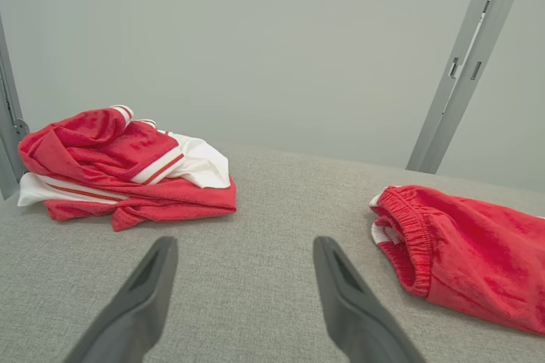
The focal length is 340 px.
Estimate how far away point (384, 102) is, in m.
0.733
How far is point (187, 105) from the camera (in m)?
0.794
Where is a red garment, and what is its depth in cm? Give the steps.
Pixel: (103, 151)
Edge pixels: (118, 106), (135, 224)
Apparent size = √((135 − 118)² + (224 − 106)²) = 119 px
Real size ≈ 11.5 cm
Distance = focal length × real size / apparent size = 340 × 11.5 / 119 = 32.9 cm
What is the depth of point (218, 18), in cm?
68.9
